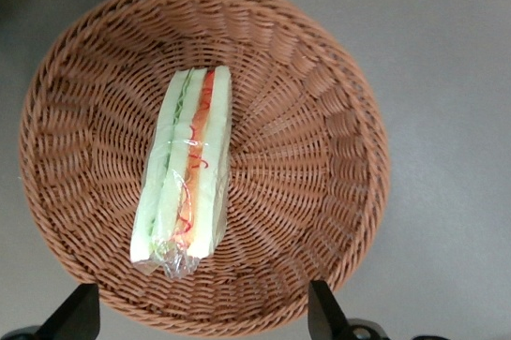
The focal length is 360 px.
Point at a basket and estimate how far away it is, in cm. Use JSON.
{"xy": [328, 198], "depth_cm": 32.0}
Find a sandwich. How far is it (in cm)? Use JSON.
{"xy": [188, 174], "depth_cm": 24.2}
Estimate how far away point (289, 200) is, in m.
0.33
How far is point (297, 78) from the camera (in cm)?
30.3
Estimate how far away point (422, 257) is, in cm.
34.6
